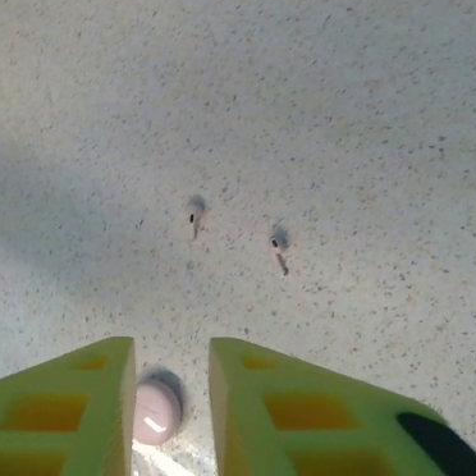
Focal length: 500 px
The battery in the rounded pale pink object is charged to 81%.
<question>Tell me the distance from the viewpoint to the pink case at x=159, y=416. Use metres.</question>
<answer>0.413 m</answer>
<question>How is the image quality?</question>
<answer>The image is somewhat soft and grainy, with a bright glare near the bottom.</answer>
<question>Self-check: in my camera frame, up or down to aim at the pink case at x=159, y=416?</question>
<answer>Down</answer>
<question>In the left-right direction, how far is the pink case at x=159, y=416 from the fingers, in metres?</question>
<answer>0.007 m to the left</answer>
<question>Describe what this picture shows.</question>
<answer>Two white earbuds lie on a pale speckled surface, with a rounded, glossy pale pink object near the yellow-green gripper fingers at the bottom.</answer>
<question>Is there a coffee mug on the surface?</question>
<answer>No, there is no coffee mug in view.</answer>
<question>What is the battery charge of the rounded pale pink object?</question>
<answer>81%</answer>
